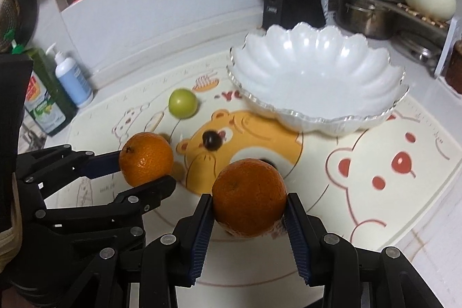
Operator: What's the spatial distance between the green apple located at [183, 100] and the white scalloped bowl located at [306, 77]? Roughly is fine.
Robot: Just about 219 millimetres.
Operator: 70 millimetres of clearance, enough for the green apple? True or false?
Robot: True.
